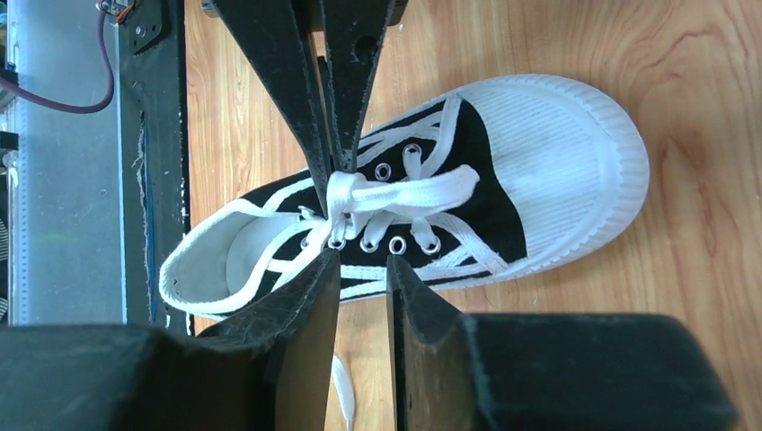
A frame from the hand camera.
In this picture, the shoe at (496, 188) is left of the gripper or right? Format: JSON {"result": "right"}
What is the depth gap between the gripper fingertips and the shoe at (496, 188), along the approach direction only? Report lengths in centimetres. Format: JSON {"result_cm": 2.4}
